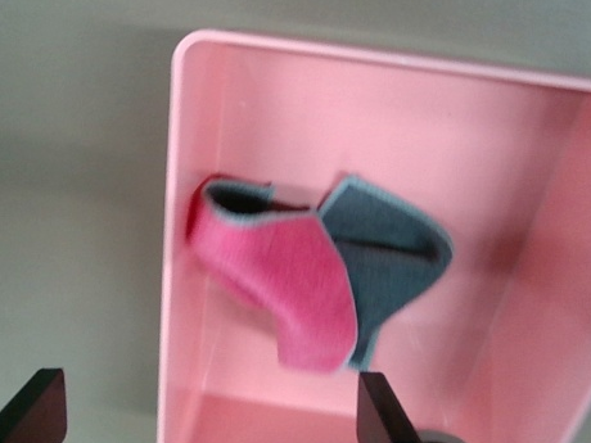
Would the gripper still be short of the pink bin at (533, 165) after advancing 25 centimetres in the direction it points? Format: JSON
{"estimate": false}
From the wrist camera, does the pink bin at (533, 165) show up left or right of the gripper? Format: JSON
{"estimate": "right"}
